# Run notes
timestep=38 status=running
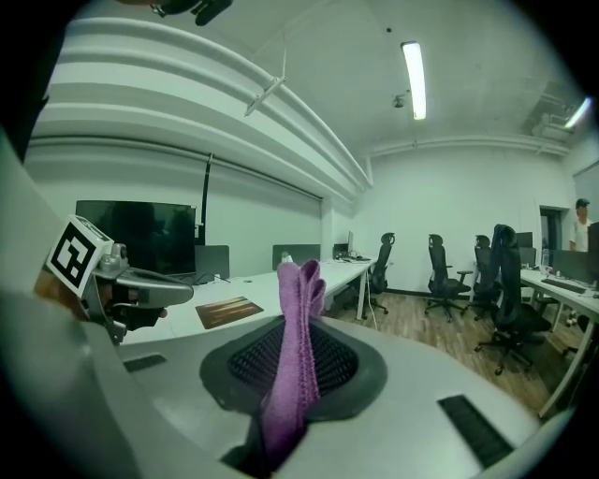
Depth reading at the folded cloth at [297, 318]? approx. 0.3 feet
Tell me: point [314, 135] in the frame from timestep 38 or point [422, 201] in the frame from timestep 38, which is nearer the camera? point [314, 135] in the frame from timestep 38
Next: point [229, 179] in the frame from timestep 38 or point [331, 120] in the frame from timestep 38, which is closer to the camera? point [229, 179] in the frame from timestep 38
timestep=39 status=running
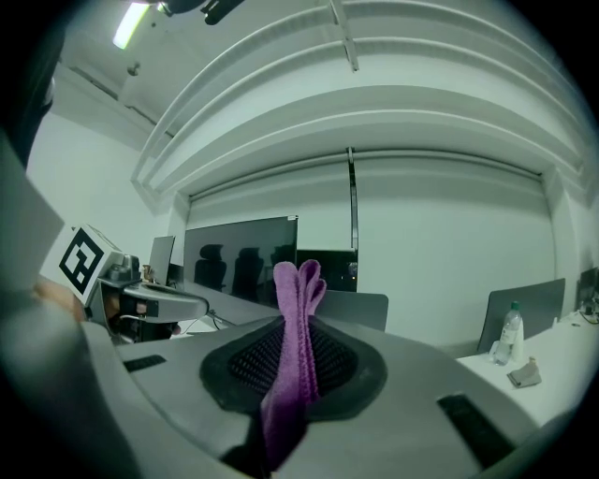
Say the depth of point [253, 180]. approx. 3.4 feet
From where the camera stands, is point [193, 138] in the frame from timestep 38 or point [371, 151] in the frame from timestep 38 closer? point [193, 138] in the frame from timestep 38
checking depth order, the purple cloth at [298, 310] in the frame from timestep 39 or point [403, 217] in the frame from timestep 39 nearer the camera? the purple cloth at [298, 310] in the frame from timestep 39
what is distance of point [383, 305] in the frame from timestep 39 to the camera approx. 1.2 feet
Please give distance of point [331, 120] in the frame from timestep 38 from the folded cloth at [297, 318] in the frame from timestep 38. approx. 9.2 feet
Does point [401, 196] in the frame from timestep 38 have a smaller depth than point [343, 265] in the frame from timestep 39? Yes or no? no
